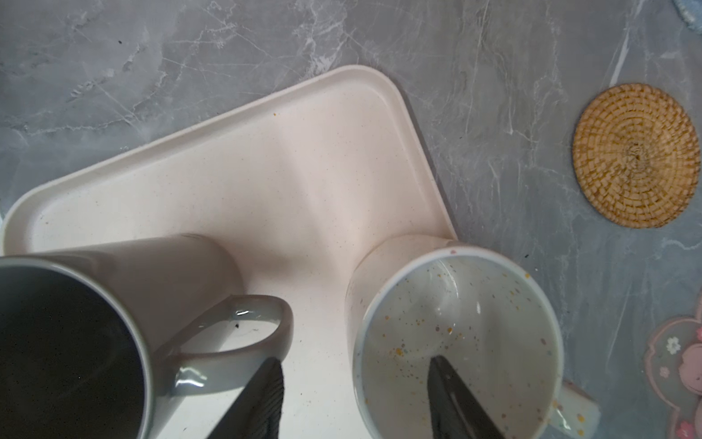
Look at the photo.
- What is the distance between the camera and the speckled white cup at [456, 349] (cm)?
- Somewhere near 20.5 cm.
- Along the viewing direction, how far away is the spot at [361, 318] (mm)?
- Roughly 126 mm.
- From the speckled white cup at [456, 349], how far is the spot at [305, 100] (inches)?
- About 7.4 in.
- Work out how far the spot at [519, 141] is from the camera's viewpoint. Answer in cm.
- Close to 22.8 cm.
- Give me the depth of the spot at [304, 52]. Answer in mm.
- Roughly 214 mm.
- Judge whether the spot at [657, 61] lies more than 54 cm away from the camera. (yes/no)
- No.
